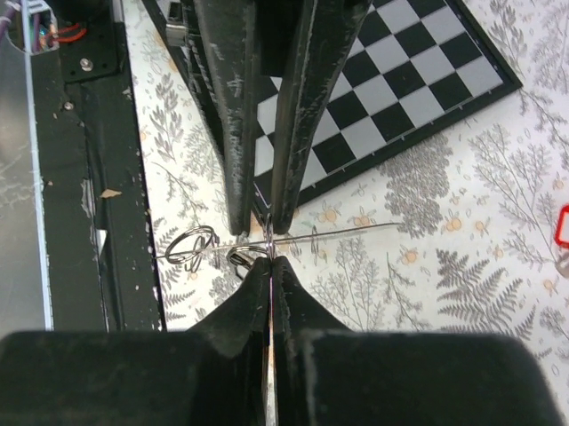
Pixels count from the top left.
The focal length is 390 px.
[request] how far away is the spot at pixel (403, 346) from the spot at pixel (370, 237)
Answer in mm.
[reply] Approx. 389 millimetres.
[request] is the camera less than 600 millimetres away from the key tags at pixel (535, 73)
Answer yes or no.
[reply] No key tags in view.
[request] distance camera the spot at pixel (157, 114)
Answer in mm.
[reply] Approx. 449 millimetres.
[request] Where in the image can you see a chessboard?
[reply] (392, 98)
